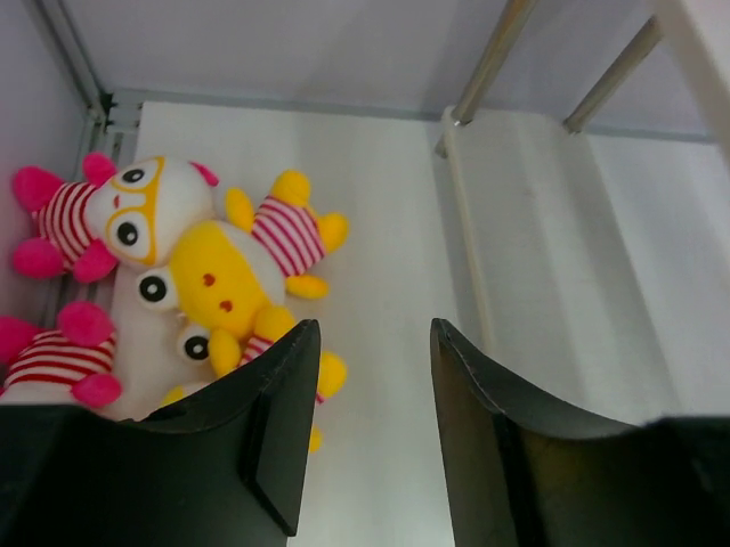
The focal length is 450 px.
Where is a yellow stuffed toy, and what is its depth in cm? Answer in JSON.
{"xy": [229, 272], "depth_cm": 39.5}
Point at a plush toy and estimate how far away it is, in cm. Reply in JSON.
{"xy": [59, 365], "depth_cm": 36.5}
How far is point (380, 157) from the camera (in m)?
0.60
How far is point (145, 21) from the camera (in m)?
0.49
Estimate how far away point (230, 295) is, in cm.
39.5
